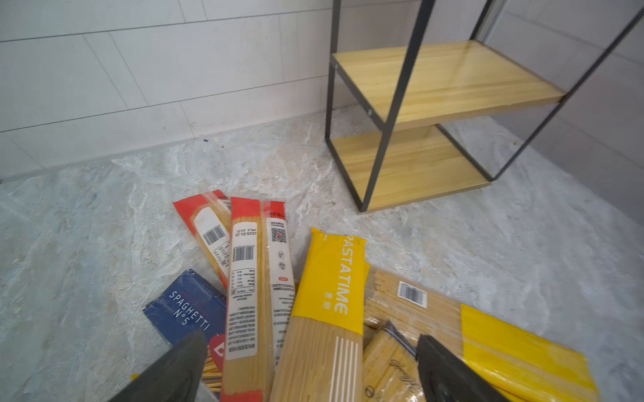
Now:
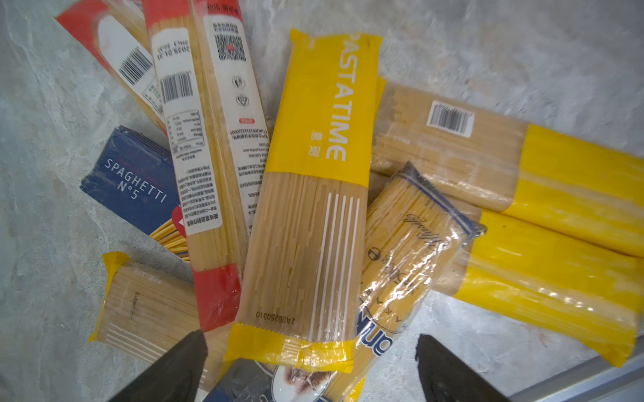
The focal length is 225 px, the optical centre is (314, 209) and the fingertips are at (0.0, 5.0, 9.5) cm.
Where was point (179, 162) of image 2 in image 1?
[234, 301]
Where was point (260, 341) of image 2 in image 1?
out of view
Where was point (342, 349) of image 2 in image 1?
out of view
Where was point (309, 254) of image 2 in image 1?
[322, 385]
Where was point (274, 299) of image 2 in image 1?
out of view
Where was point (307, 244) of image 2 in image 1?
[320, 376]
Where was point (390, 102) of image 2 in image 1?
[373, 278]
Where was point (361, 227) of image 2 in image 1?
[359, 367]
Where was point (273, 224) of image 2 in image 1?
[297, 356]
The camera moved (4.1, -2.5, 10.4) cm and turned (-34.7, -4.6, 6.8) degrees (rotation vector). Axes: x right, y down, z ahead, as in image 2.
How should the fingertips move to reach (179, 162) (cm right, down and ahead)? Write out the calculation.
Same point in image 1: (234, 301)
Lens distortion: small
Without the rotation = (234, 301) rotated by (34.7, 4.6, -6.8) degrees = (261, 166)
Parallax in x = 261 - 179 = 82 px
Pixels from centre = 261 - 314 = -53 px
Depth = (focal length * move right - pixels from centre * move ahead) / parallax = (225 * 4.1 - (-53) * 10.4) / 82 = (922.5 - (-551.2)) / 82 = 1473.7 / 82 = 18.0 cm
Right of the camera ~ -10.8 cm
Down from the camera ~ -3.5 cm
From the fingertips = (right, down, depth) - fingertips = (-10.8, -3.5, 18.0) - (0.0, 5.0, 9.5) = (-10.8, -8.5, 8.5) cm
Is that point where the fingertips would close? no
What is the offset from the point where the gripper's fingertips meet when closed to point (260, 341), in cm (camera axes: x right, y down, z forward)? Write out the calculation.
Same point in image 1: out of view, so can't triangulate
Depth by eye ~ 15.0 cm
Right of the camera ~ -3.6 cm
Down from the camera ~ 8.2 cm
From the fingertips = (right, down, depth) - fingertips = (-3.6, 8.2, 15.0) - (0.0, 5.0, 9.5) = (-3.6, 3.2, 5.5) cm
Is that point where the fingertips would close? no
